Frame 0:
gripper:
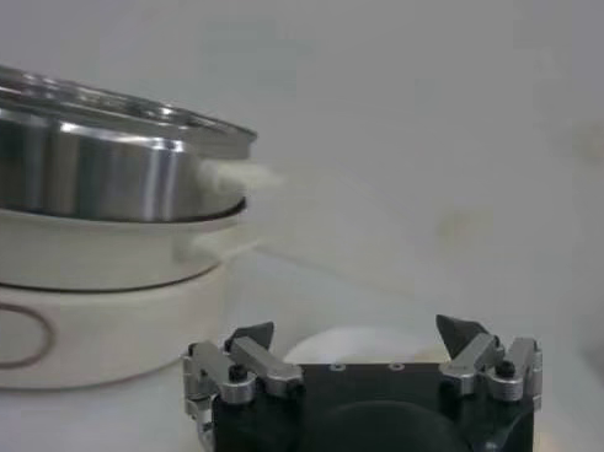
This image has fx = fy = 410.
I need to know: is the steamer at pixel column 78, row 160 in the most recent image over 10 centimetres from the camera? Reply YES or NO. YES
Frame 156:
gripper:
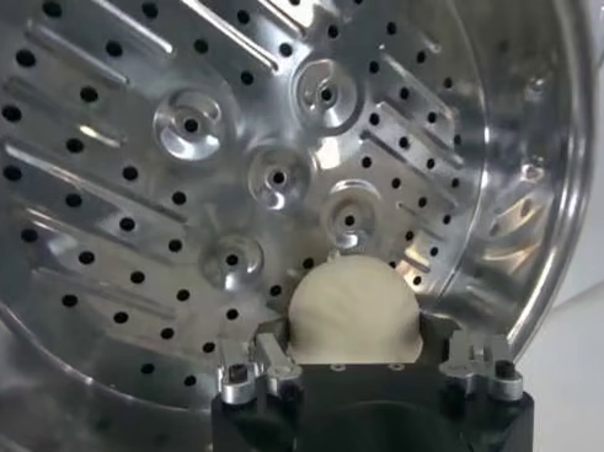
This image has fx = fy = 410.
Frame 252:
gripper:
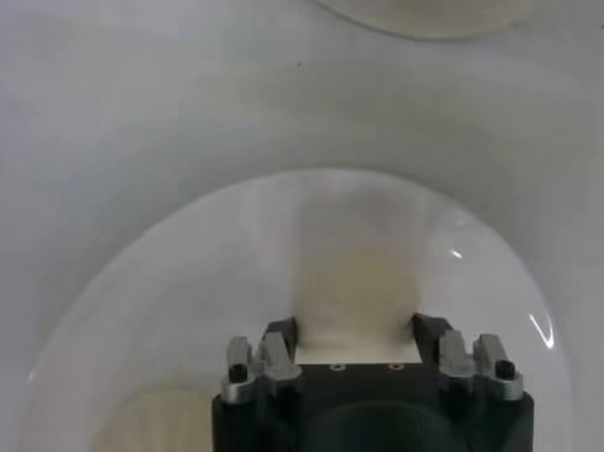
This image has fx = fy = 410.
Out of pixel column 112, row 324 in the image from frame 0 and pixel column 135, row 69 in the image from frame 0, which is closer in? Pixel column 112, row 324 in the image from frame 0
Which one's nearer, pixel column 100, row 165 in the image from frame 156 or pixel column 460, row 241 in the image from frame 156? Pixel column 100, row 165 in the image from frame 156
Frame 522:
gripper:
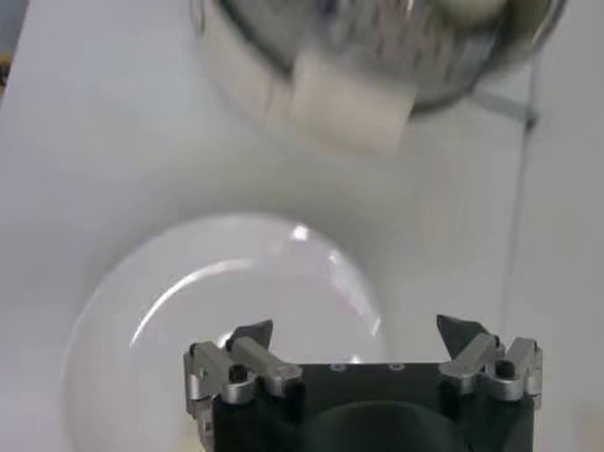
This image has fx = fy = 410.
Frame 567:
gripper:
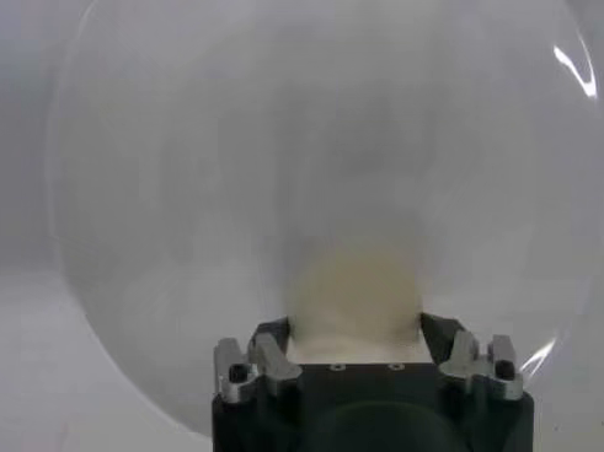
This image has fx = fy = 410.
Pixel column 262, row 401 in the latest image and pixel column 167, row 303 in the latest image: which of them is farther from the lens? Pixel column 167, row 303 in the latest image
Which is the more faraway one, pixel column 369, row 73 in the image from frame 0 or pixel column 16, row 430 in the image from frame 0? Pixel column 369, row 73 in the image from frame 0
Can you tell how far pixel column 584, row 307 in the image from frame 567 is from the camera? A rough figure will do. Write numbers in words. Twenty-six centimetres
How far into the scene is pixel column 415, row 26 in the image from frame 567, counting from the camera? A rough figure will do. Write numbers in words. Twenty-two centimetres
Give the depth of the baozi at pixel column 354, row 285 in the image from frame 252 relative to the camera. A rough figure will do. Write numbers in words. Twenty-five centimetres
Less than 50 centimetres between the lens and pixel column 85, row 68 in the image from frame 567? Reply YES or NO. YES
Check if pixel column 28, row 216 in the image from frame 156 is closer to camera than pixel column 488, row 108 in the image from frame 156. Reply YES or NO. YES
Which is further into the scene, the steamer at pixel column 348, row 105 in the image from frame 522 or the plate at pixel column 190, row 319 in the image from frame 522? The plate
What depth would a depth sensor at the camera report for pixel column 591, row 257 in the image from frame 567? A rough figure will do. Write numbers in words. Twenty-five centimetres
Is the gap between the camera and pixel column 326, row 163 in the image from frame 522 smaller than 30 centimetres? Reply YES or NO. NO
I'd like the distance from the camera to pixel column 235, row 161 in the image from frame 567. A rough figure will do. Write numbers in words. Twenty-two centimetres
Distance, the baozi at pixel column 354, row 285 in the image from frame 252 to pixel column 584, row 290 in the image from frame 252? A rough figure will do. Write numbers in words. Seventeen centimetres
